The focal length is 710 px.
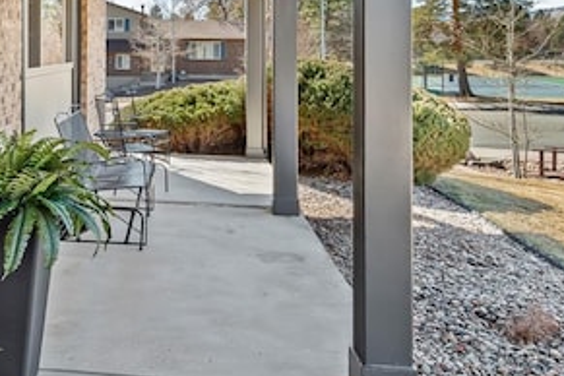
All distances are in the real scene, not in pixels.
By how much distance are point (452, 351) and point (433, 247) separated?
2335 mm

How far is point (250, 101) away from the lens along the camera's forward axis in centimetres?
1011

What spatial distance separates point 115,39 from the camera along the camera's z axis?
81.3ft

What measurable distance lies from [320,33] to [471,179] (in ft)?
29.2

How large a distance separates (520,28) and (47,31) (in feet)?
18.7

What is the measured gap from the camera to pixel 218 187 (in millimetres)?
7747

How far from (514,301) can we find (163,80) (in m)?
17.3

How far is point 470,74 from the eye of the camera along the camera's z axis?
9632 millimetres

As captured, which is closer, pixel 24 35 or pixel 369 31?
pixel 369 31

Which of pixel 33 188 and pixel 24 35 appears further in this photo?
pixel 24 35

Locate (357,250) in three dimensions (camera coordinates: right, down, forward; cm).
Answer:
(30, 26, 313)

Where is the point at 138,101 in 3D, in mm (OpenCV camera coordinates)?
(-2255, -1356, 10907)

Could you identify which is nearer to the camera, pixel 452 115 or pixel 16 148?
pixel 16 148

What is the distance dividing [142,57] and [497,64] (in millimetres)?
14452

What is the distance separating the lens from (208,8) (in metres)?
21.9

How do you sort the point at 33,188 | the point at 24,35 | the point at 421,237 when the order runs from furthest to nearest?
the point at 421,237
the point at 24,35
the point at 33,188

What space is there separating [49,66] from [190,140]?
403 cm

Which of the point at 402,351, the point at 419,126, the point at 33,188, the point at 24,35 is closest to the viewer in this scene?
the point at 33,188

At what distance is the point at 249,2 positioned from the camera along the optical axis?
9.46 meters

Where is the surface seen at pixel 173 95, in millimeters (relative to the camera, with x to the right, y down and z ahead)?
(-1678, -1424, 10782)

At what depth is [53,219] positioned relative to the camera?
252cm

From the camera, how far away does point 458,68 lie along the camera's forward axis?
9.80m

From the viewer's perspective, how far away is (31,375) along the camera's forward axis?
2.86m
